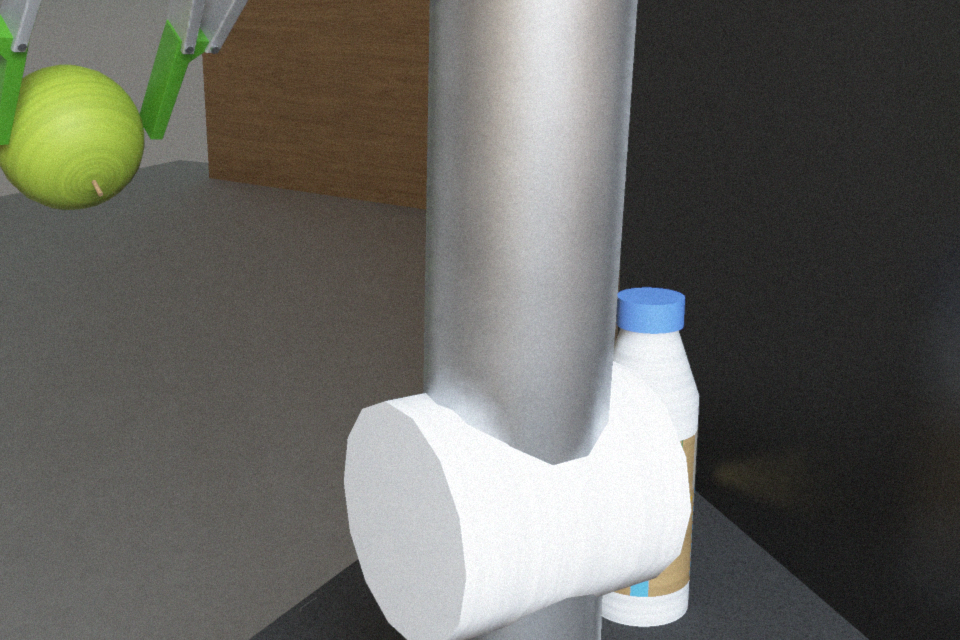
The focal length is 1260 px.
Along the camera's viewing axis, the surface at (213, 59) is 612 centimeters out.
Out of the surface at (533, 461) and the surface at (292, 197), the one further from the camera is the surface at (292, 197).
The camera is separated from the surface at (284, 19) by 579 centimeters.
